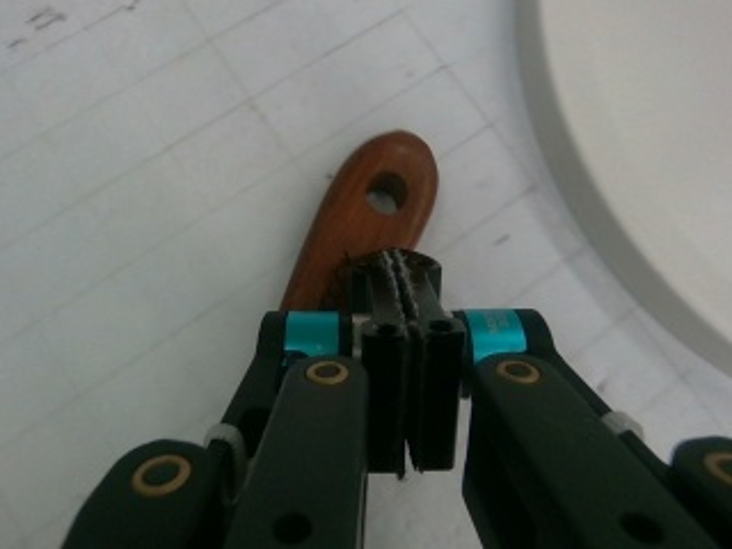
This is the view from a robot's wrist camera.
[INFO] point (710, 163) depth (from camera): 0.12 m
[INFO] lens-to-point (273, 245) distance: 0.12 m
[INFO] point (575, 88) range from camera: 0.12 m
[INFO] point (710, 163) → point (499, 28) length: 0.06 m
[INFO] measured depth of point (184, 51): 0.12 m
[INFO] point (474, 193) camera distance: 0.13 m
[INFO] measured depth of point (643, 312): 0.13 m
